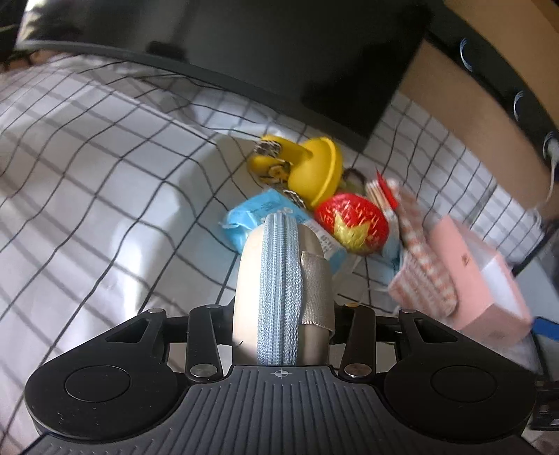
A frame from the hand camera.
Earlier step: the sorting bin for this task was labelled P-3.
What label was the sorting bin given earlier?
It was labelled P-3.
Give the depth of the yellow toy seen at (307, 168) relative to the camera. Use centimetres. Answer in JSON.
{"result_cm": 28.0}
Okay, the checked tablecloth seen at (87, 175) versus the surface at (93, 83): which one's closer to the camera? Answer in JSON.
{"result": "checked tablecloth seen at (87, 175)"}
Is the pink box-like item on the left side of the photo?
No, the pink box-like item is on the right side of the photo.
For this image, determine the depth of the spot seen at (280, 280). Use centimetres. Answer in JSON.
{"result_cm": 9.0}
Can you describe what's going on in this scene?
A black gripper reaches over a surface covered with a checked cloth, with a ribbed beige and grey-blue shape between its two sides. Beyond it is a pile of colourful items, including a yellow one, a red spotted one, something light blue and a red-and-white patterned piece. A large dark panel is at the top, and black wire shapes stand at the right.
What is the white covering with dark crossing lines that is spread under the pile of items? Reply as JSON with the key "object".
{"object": "checked cloth"}
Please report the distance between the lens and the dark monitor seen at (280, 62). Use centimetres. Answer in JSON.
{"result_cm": 26.0}
